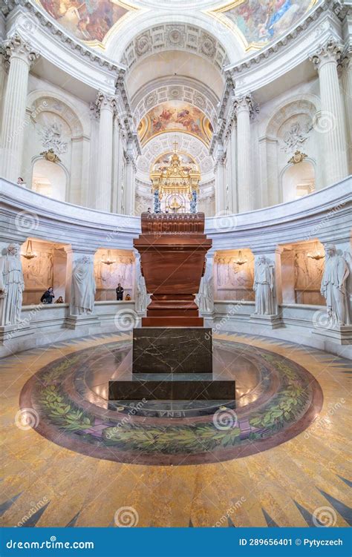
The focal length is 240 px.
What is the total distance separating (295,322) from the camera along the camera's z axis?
8.35m

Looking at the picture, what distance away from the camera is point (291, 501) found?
5.83ft

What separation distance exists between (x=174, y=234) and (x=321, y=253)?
7.56 meters

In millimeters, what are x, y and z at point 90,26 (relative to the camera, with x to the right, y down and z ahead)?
(-4674, -13758, 13125)

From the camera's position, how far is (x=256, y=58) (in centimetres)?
1268

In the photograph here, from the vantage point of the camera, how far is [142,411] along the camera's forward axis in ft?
9.94

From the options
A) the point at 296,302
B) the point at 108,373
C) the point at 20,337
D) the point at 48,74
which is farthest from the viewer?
the point at 48,74

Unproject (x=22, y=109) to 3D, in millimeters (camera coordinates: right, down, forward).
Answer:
(-6431, -7101, 10102)

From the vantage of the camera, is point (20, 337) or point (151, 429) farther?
point (20, 337)

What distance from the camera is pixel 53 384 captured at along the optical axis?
3.95 m

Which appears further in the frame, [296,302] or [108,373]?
[296,302]

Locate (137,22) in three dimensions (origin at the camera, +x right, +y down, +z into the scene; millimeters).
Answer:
(-2267, -15190, 14281)

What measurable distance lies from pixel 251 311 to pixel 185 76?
20.0 m

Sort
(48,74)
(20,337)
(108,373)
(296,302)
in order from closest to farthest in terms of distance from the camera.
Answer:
(108,373), (20,337), (296,302), (48,74)

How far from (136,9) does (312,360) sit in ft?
67.4

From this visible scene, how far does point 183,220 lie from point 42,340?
227 inches

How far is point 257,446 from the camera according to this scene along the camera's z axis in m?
2.38

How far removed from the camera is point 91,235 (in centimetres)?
934

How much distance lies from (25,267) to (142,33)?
51.7 ft

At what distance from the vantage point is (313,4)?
10984 mm

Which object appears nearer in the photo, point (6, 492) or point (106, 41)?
point (6, 492)

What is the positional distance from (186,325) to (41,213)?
645cm

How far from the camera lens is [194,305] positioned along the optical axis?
385 cm
